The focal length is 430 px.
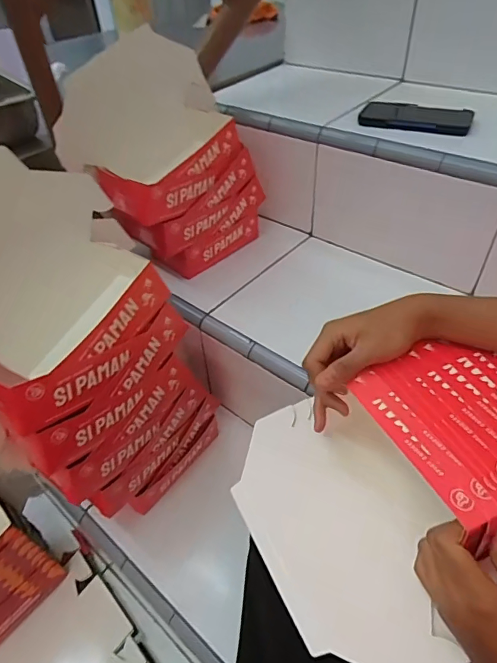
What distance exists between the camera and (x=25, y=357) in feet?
1.792

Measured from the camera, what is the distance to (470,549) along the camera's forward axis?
0.331 metres

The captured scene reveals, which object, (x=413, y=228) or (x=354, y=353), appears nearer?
(x=354, y=353)

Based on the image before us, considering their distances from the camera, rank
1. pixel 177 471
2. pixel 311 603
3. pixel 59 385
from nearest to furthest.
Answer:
pixel 311 603 → pixel 59 385 → pixel 177 471

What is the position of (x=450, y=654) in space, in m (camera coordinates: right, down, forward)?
(0.166, 0.265, 0.356)

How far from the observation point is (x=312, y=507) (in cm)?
46.1

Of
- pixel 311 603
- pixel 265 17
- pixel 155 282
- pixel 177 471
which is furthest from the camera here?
pixel 265 17

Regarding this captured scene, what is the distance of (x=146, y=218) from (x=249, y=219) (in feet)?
0.686

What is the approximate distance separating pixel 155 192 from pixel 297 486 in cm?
42.2

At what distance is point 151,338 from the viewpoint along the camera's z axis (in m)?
0.518

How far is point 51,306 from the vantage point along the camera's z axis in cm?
55.7

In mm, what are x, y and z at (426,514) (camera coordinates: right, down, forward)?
(182, 187, 444)

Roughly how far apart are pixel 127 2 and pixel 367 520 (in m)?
1.193

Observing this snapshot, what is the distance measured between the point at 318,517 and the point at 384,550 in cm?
7.0

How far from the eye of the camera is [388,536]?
1.432 ft

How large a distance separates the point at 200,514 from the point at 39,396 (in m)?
0.353

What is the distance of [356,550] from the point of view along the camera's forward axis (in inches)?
16.92

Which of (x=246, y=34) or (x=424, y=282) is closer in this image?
(x=424, y=282)

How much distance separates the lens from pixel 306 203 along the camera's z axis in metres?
0.789

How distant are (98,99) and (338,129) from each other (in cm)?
37.1

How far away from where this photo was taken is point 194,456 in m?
0.680

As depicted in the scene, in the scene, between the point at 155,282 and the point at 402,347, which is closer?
the point at 402,347

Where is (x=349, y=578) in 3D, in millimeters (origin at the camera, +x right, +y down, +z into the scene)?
(95, 233, 410)
